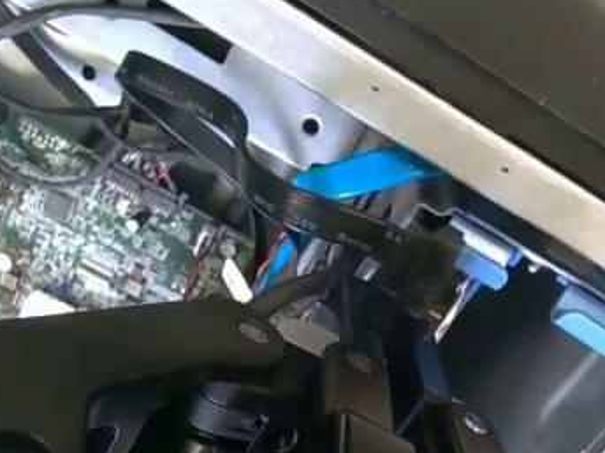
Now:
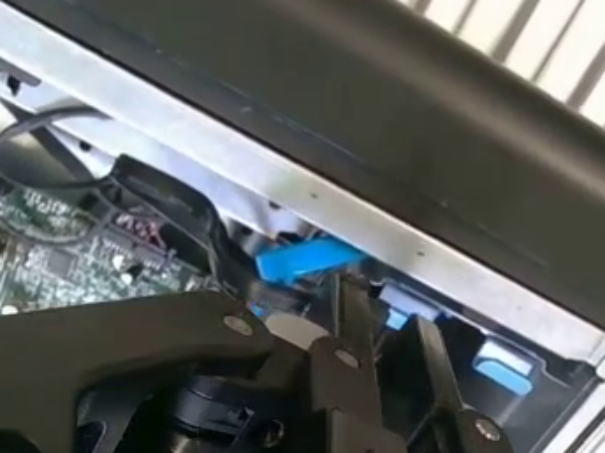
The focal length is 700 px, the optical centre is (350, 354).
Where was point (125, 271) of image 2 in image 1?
[131, 217]
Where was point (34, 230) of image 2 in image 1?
[29, 168]
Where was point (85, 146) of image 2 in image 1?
[89, 72]
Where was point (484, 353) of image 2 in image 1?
[564, 305]
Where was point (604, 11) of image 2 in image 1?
out of view
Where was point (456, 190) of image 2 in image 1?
[558, 86]
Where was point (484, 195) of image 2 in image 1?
[593, 94]
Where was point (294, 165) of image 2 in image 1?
[353, 48]
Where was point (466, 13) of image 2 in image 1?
out of view
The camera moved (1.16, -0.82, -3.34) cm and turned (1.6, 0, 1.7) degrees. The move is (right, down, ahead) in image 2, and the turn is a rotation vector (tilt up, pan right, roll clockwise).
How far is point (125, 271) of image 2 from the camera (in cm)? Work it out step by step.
In image 1: (131, 217)
Lens distortion: small
Without the rotation = (131, 217) rotated by (-1.6, 0, -1.7) degrees = (128, 244)
Shift in y = 244 - 271 = -27 px
Pixels from centre = 244 - 354 = -110 px
Depth = (focal length * move down - pixels from centre * move ahead) / shift = (700 * (-0.82) - (-110) * (-3.34)) / (-27) = (-574 - 367.4) / (-27) = -941.4 / (-27) = 34.9 cm
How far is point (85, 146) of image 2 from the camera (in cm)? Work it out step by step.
In image 1: (89, 72)
Lens distortion: small
Without the rotation = (89, 72) rotated by (-1.6, 0, -1.7) degrees = (84, 102)
Shift in y = 102 - 146 = -44 px
Pixels from centre = 102 - 354 = -252 px
Depth = (focal length * move down - pixels from centre * move ahead) / shift = (700 * (-0.82) - (-252) * (-3.34)) / (-44) = (-574 - 841.68) / (-44) = -1415.68 / (-44) = 32.2 cm
